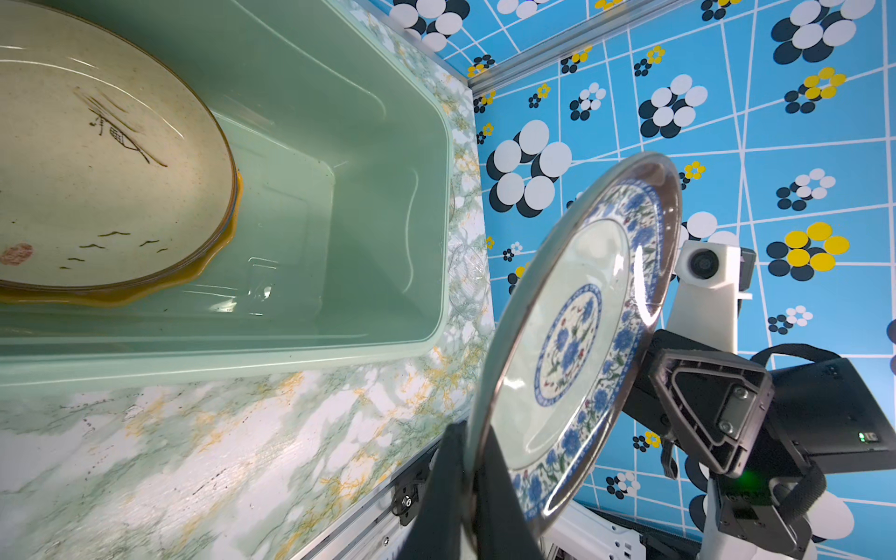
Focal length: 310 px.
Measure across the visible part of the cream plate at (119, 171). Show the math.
True size ≈ 17.4 cm
Edge pixels: (118, 37), (118, 285)
Size in pixels = 285 - 37 = 248 px
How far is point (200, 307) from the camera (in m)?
0.311
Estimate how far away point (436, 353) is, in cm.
61.8
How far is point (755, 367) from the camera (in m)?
0.182
